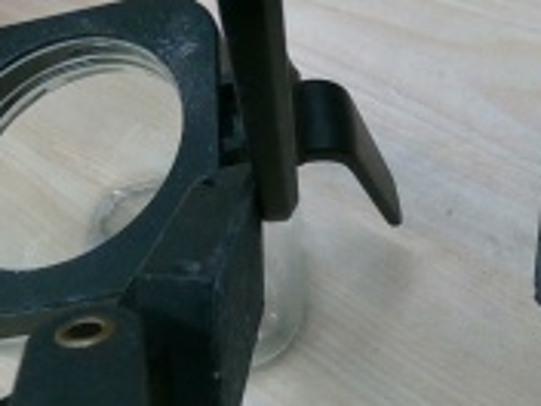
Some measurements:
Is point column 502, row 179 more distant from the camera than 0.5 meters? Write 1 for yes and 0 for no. 0
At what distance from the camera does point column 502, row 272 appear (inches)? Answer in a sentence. The range from the camera to point column 502, row 272 is 7.6 inches.
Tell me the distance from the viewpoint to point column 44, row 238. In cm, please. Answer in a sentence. The distance from the camera to point column 44, row 238 is 23.9 centimeters.
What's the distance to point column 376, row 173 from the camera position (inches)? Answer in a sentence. The distance between the lens and point column 376, row 173 is 6.4 inches.
